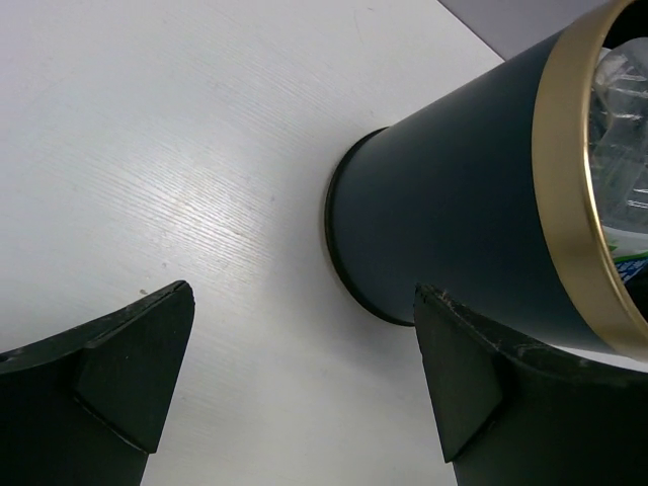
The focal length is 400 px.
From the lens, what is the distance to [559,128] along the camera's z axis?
0.625ft

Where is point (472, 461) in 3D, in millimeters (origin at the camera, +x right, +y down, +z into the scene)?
(38, 52, 95)

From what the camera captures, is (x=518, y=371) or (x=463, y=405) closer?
(x=518, y=371)

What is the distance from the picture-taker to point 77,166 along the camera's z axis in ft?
1.12

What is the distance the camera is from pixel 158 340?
0.12 meters

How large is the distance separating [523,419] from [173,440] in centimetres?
36.1

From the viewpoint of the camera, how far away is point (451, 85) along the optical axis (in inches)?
20.46

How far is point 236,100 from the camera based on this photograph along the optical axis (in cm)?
40.1

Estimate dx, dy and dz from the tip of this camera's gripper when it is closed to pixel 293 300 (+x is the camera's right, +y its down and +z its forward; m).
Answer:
(-0.019, 0.038, 0.262)

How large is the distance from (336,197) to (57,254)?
10.13 inches

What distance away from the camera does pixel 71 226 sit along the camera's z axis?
0.34 m

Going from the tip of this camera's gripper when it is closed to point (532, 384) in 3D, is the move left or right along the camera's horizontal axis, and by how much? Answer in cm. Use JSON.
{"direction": "right", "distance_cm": 4.2}

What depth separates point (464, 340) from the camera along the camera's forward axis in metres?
0.10

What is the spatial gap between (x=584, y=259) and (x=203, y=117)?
33.7 centimetres

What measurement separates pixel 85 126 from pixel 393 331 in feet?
1.22

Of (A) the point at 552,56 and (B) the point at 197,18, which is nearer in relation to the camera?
(A) the point at 552,56

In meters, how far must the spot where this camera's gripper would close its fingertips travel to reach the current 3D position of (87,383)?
0.08

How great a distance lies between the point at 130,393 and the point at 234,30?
40.0cm

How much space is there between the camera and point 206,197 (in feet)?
1.25

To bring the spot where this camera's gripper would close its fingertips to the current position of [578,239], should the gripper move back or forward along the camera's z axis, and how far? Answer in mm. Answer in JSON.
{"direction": "forward", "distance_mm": 36}

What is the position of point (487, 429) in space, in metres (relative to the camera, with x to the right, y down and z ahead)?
(0.038, 0.040, 0.086)

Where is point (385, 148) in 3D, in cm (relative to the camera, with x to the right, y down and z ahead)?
(6.1, -8.7, 35.0)

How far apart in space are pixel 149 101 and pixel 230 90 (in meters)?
0.08

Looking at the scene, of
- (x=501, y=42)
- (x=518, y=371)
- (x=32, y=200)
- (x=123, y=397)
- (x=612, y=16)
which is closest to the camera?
(x=518, y=371)

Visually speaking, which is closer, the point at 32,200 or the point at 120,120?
the point at 32,200

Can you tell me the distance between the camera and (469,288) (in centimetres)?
26.4

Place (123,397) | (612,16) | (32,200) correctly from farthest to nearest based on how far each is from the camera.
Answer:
(32,200), (612,16), (123,397)
